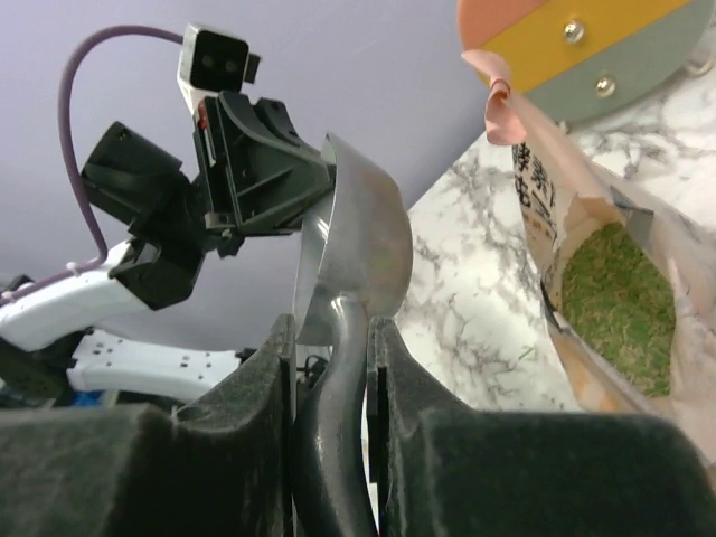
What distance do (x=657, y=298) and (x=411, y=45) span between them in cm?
53.2

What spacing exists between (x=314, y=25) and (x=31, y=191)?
491mm

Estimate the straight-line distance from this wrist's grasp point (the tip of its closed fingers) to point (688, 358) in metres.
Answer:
0.158

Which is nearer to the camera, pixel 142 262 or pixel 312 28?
pixel 142 262

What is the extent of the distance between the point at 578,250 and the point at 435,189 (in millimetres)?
377

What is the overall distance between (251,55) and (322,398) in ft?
1.027

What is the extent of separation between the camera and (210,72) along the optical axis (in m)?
0.323

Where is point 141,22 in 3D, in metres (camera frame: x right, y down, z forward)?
(-0.291, -0.330, 0.580)

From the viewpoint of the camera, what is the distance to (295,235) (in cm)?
80.5

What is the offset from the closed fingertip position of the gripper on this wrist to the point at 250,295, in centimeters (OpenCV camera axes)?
(-20.7, 3.1, 70.6)

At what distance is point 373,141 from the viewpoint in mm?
741

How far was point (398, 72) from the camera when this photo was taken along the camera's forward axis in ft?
2.269

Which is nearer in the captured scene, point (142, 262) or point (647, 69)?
point (142, 262)

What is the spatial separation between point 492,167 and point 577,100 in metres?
0.163

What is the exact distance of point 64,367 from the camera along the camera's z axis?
19.89 inches

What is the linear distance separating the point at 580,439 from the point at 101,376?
1.948 feet

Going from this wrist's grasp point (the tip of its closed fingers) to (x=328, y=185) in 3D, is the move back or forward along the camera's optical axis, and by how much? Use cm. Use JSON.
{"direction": "forward", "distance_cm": 10.4}

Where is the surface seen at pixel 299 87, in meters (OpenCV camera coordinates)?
(-0.094, -0.281, 0.675)

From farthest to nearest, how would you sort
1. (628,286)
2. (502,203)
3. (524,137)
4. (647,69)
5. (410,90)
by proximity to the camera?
(410,90), (502,203), (647,69), (628,286), (524,137)

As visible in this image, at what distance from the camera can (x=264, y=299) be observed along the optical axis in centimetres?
86.7

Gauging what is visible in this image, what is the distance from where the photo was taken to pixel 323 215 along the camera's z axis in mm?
263

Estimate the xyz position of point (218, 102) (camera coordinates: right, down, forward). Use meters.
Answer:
(-0.098, -0.117, 0.304)

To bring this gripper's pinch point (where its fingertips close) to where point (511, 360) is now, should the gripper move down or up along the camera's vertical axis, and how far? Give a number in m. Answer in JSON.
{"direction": "down", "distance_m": 0.075}

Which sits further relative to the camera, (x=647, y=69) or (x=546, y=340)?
(x=647, y=69)

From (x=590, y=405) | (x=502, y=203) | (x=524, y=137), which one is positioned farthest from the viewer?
(x=502, y=203)

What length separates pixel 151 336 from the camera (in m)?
0.856

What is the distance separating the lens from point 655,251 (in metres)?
0.202
